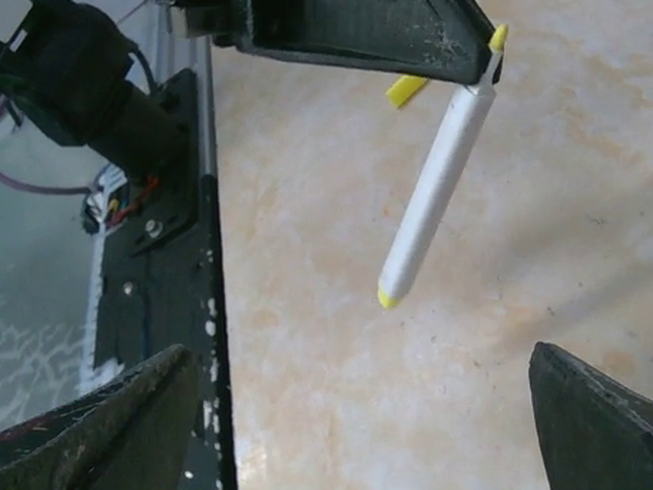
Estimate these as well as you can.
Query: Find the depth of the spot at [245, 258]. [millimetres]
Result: 428
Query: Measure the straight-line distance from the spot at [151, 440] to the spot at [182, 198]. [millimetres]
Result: 391
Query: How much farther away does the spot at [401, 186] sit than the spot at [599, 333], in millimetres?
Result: 115
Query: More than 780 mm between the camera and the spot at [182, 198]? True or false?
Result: false
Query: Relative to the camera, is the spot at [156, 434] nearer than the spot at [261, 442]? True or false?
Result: true
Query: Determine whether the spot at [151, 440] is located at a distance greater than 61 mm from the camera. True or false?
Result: true
